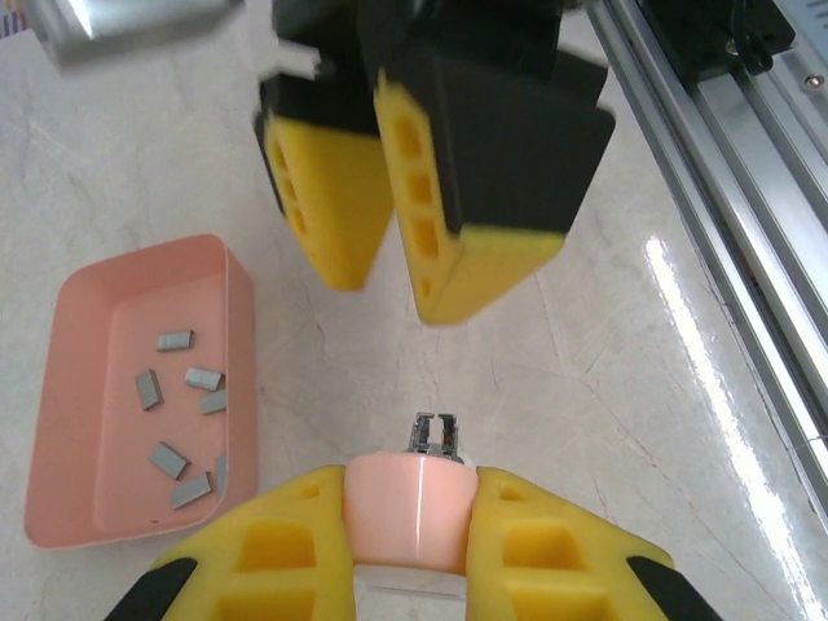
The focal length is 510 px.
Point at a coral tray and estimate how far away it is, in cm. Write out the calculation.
Position in the image: (242, 337)
Endpoints: (140, 250), (140, 537)
Size in the image = 537 − 250 = 287 px
Physical size ≈ 18.4 cm
Distance from the camera = focal length × physical size / size in the image = 510 × 18.4 / 287 = 32.7 cm
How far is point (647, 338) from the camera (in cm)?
28.4
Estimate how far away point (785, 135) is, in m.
0.309
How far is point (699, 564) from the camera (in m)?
0.241
